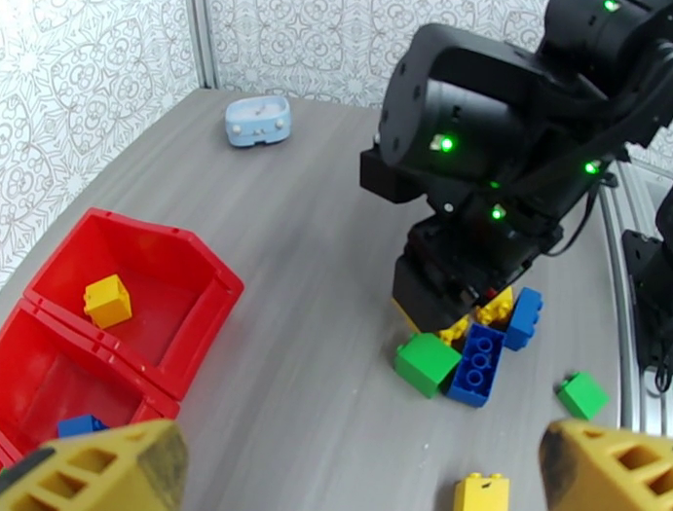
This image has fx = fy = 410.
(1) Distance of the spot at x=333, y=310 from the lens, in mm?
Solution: The camera is 366 millimetres from the spot at x=333, y=310.
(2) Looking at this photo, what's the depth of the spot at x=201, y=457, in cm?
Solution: It's about 27.3 centimetres away.
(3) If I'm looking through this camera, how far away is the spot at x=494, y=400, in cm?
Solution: It's about 29.9 centimetres away.
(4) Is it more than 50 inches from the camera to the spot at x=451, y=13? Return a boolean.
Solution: false
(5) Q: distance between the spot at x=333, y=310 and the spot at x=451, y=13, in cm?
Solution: roughly 48.2 centimetres
